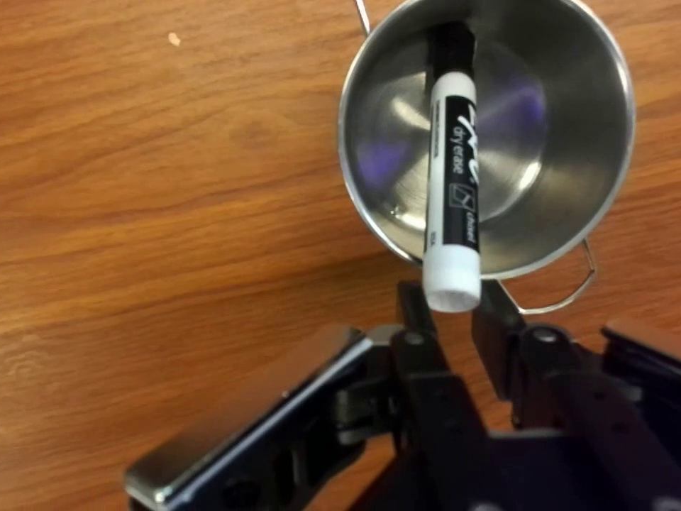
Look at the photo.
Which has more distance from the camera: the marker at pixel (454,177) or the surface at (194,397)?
The surface at (194,397) is further away.

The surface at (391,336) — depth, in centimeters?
The depth is 13.0 centimeters.

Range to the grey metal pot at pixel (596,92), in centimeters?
Maybe 17.1 centimeters.

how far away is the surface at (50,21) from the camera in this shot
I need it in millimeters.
226 millimeters, roughly.

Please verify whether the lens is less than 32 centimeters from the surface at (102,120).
Yes

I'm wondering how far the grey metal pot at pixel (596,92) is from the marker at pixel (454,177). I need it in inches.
Straight line: 2.3 inches.

